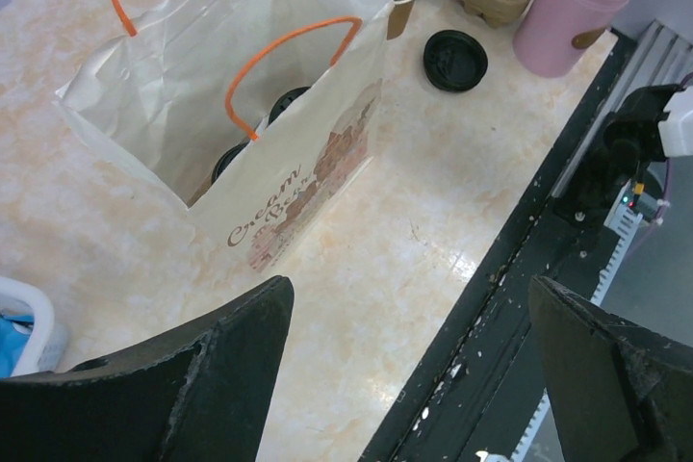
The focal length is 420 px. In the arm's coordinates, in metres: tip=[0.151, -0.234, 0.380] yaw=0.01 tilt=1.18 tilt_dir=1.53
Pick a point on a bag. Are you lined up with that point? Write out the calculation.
Bag: pixel (179, 77)
Going straight down, the gripper lands at: (370, 340)
Offset right in the image ≈ -0.168 m
Offset up in the image ≈ 0.191 m
Image right, in the arm's axes = (cos(yaw), sin(yaw)) = (cos(0.01), sin(0.01)) = (1.000, 0.010)
Image up, in the arm's axes = (-sin(yaw), cos(yaw)) = (-0.010, 1.000)
Move = offset right * image right + offset up * image up = -0.168 * (1.000, 0.010) + 0.191 * (-0.010, 1.000) = (-0.170, 0.189) m
Target = tip + move = (0.151, -0.234) + (-0.170, 0.189) = (-0.019, -0.045) m
Length of the move = sqrt((-0.170)^2 + 0.189^2) = 0.254 m
Lined up (within 0.02 m)? 0.254 >= 0.02, so no
